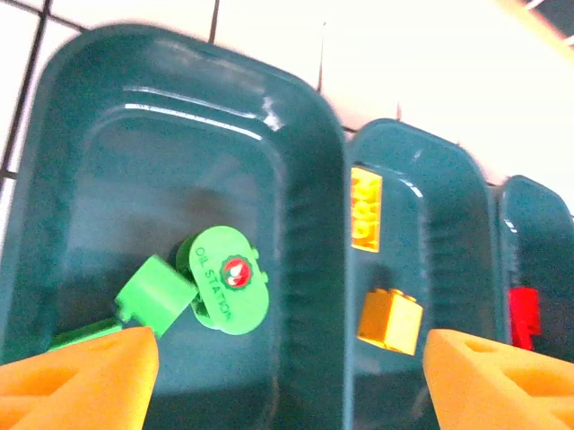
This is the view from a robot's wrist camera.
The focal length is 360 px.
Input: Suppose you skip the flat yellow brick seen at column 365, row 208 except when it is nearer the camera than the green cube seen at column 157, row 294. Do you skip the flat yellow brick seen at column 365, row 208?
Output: Yes
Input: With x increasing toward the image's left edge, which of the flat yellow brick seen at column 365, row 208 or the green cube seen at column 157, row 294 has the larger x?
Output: The green cube
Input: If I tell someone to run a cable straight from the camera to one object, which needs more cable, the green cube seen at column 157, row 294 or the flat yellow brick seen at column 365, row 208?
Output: The flat yellow brick
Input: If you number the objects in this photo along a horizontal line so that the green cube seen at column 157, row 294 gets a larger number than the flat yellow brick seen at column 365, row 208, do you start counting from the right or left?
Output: Right
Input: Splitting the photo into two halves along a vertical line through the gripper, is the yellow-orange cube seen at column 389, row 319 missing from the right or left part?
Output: Left
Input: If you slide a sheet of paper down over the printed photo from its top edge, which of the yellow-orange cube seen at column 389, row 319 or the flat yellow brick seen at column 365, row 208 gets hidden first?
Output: The flat yellow brick
